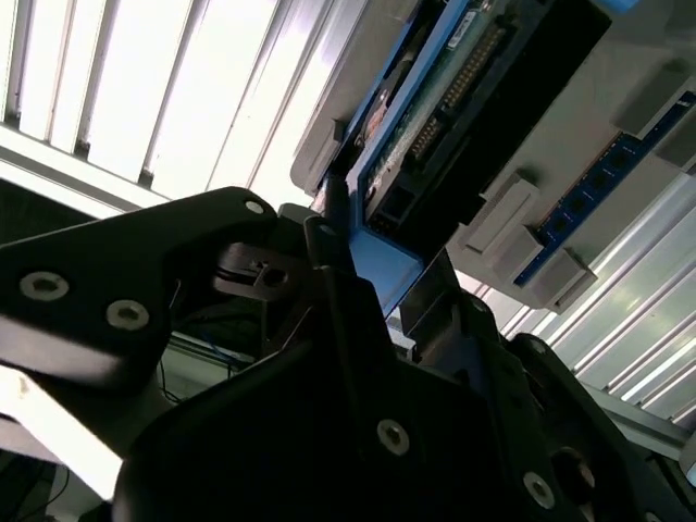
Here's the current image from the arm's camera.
Operator: Checking: how far is pixel column 334, row 111 from my camera right now? Reply in plain English.
Robot: Close to 0.242 metres.
Operator: Checking: how far is the disk at pixel column 458, row 77 from my camera right now? Reply in plain English.
Robot: Close to 0.101 metres.
Operator: Checking: how far is pixel column 542, row 289 from my camera right now? Reply in plain English.
Robot: Close to 0.289 metres.
Operator: Checking: how far is pixel column 96, row 371 from my camera right now? Reply in plain English.
Robot: Close to 0.061 metres.
Operator: Checking: how far is pixel column 512, row 44 from my camera right now? Reply in plain English.
Robot: Close to 0.093 metres.
Operator: Checking: how far is pixel column 135, row 85 from my camera right now? Reply in plain English.
Robot: Close to 0.242 metres.
